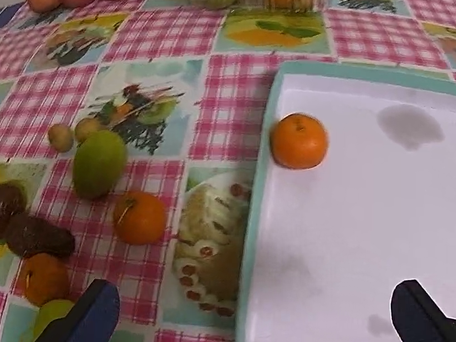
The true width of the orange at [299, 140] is 4 centimeters.
